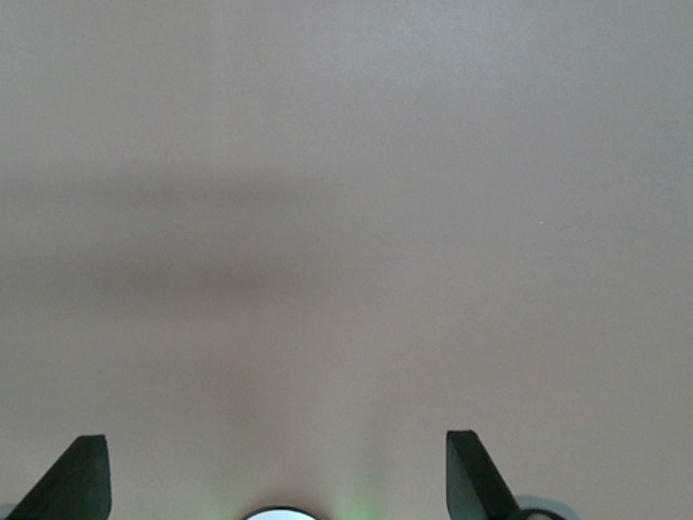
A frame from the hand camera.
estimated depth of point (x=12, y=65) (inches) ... 23.0
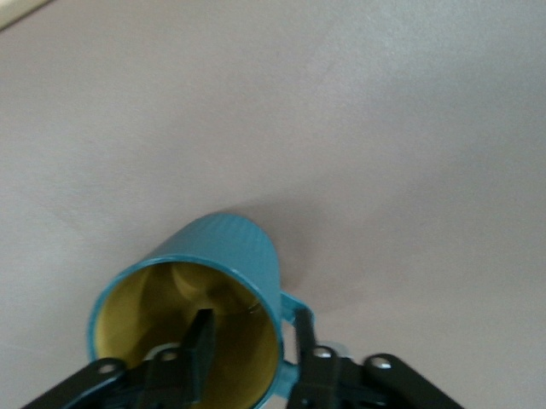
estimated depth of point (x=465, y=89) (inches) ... 8.0
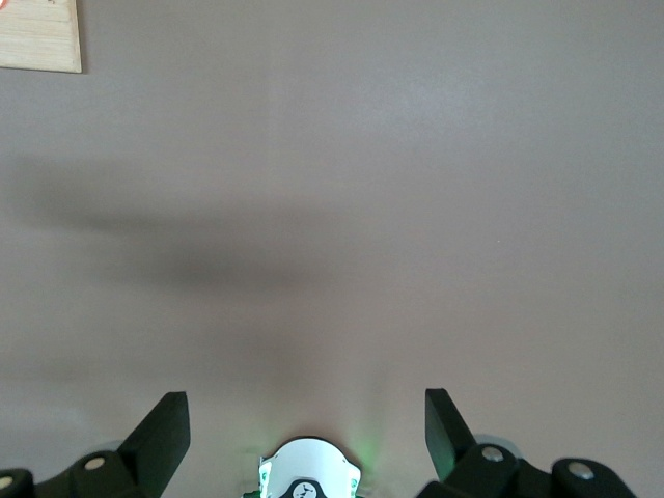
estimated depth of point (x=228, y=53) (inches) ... 22.8
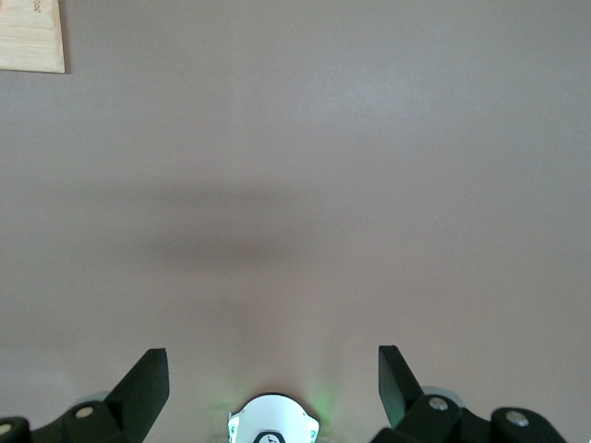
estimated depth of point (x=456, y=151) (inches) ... 24.0
